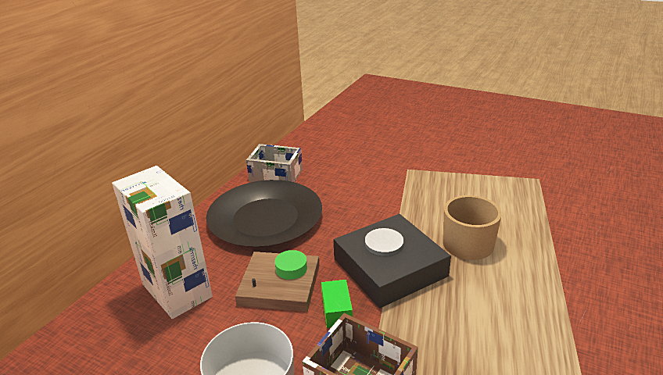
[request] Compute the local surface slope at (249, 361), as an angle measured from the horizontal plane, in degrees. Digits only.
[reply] 0
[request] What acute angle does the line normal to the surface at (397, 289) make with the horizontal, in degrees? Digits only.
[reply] 0
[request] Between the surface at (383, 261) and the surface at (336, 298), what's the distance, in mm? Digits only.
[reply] 77
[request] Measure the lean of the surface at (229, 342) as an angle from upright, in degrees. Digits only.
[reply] 2
